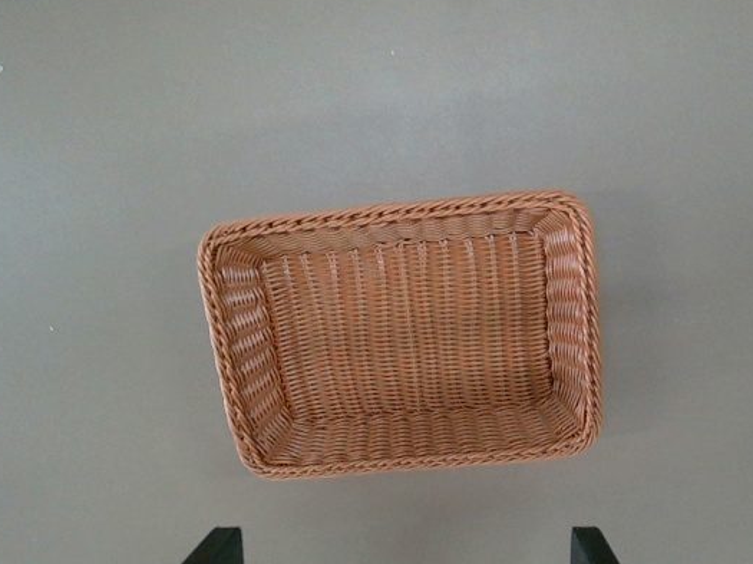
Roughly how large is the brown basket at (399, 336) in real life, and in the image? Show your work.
Real span ≈ 33.6 cm
Opposite edges: (215, 354), (595, 319)
Span in pixels = √((595 - 215)² + (354 - 319)²) = 382 px
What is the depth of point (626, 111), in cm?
50.0
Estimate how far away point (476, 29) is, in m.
0.487
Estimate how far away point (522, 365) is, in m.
0.554
